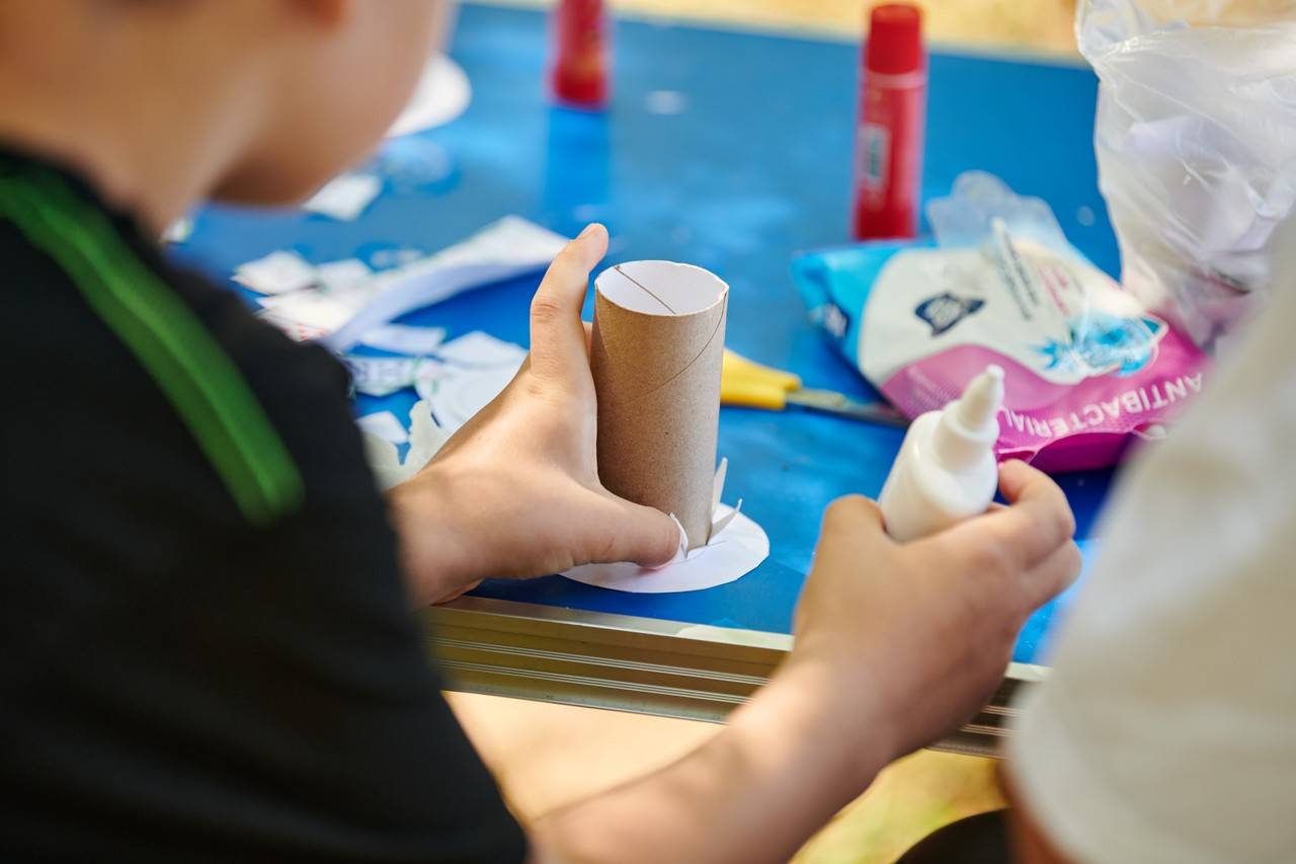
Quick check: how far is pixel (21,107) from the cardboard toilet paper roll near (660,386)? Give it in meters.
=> Best guess: 0.250 meters.
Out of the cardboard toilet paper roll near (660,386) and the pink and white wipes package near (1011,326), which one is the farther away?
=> It would be the pink and white wipes package.
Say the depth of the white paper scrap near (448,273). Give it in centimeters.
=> It's about 86.5 centimeters away.
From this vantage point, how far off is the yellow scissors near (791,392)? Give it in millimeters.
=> Depth: 807 millimeters.
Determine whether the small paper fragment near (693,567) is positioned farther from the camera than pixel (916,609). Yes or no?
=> Yes.
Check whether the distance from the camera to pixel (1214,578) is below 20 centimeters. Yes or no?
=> No.
